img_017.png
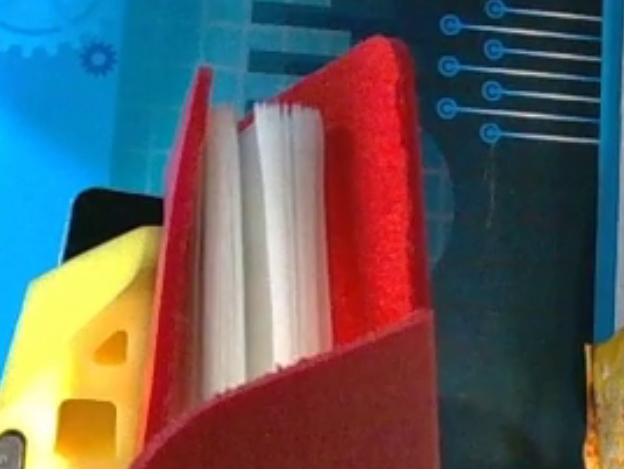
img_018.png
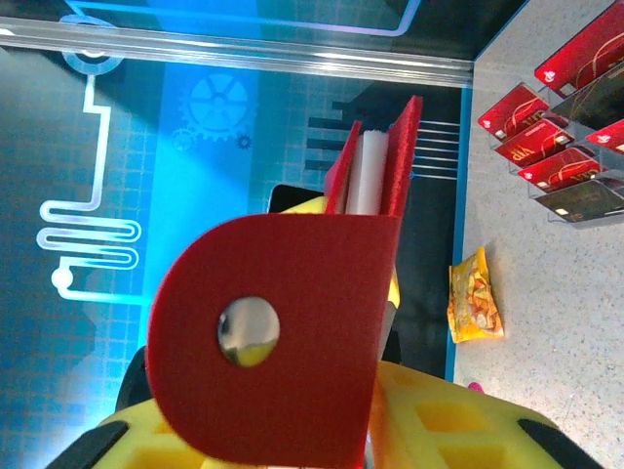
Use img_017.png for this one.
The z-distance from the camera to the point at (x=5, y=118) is 76 cm.
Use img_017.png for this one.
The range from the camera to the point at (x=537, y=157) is 78 cm.
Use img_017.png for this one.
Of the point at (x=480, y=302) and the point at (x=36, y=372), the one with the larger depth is the point at (x=480, y=302).
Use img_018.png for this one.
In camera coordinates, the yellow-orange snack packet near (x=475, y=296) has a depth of 57 cm.
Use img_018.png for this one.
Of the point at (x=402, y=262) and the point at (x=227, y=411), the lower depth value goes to the point at (x=227, y=411).
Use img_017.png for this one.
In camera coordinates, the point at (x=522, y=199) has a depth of 78 cm.
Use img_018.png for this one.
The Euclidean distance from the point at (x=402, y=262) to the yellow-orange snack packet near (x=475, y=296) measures 20 cm.
